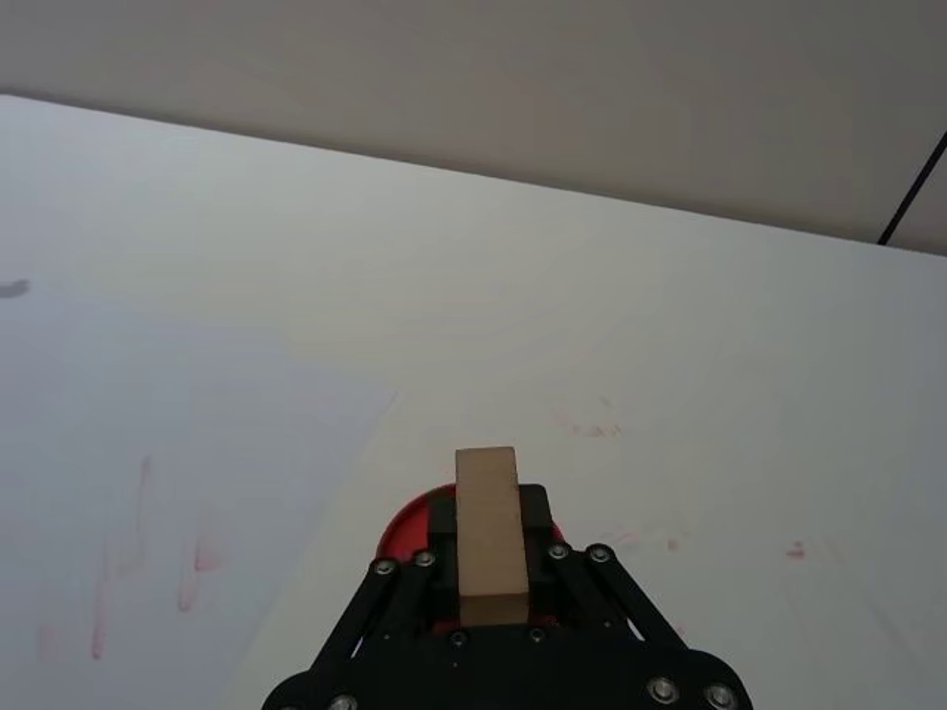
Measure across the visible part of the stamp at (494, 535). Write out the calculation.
Real size ≈ 1.6 cm
Edges: (457, 537), (522, 535)
Apparent size = √((522 - 457)² + (537 - 535)²) = 65 px
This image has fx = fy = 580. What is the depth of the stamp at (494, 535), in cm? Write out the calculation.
Depth = focal length × real size / apparent size = 580 × 1.6 / 65 = 14.3 cm
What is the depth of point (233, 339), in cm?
27.4
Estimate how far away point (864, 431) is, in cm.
25.4
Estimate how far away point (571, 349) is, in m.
0.278
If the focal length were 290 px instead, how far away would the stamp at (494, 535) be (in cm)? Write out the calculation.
Depth = focal length × real size / apparent size = 290 × 1.6 / 65 = 7.1 cm
